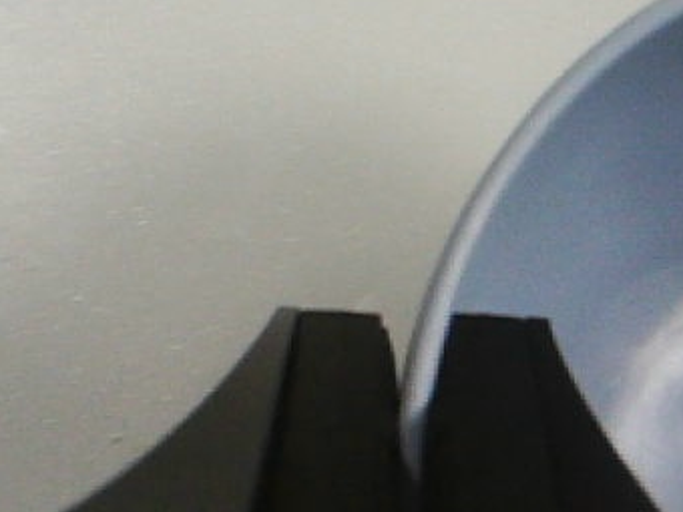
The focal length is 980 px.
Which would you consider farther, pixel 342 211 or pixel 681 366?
pixel 342 211

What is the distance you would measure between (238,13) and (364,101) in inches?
1.79

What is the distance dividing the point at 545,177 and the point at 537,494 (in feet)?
0.205

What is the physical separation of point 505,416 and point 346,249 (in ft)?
0.615

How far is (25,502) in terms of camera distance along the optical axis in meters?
0.270

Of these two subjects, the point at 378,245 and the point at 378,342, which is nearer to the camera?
the point at 378,342

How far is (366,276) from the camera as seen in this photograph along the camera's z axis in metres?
0.280

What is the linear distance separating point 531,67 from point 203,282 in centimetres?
11.5

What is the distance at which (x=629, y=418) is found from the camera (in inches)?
6.41

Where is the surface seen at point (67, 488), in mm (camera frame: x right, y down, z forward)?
(-71, 60, 271)

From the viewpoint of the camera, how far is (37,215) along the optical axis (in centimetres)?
27.8

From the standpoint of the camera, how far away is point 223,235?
280 mm

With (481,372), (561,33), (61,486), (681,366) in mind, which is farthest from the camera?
(561,33)

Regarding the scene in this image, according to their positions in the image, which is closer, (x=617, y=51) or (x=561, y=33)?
(x=617, y=51)

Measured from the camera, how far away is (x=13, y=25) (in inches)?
11.17

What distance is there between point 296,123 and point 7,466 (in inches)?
4.66

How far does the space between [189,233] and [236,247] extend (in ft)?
0.044

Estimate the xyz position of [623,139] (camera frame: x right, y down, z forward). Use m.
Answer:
(0.041, -0.017, 0.140)

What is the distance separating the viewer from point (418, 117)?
0.287 m

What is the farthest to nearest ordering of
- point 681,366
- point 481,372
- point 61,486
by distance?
point 61,486 > point 681,366 > point 481,372

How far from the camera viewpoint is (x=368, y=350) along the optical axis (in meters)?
0.109

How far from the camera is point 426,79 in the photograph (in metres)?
0.288

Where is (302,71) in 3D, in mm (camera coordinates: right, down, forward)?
(-12, -54, 287)
